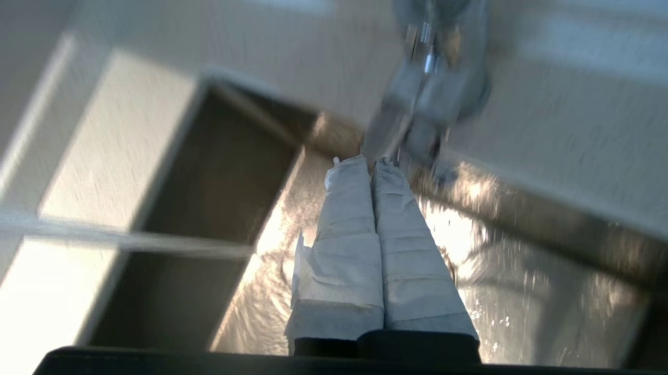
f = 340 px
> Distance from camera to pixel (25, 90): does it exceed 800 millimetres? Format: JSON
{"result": false}
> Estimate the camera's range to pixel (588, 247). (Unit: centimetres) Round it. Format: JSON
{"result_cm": 33}
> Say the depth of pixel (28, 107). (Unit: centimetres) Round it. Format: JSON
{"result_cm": 38}
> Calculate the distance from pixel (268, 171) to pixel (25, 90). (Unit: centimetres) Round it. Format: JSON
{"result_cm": 29}
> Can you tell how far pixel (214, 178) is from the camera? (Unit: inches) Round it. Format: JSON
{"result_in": 17}
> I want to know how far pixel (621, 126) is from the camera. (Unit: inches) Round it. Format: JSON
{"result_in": 9}
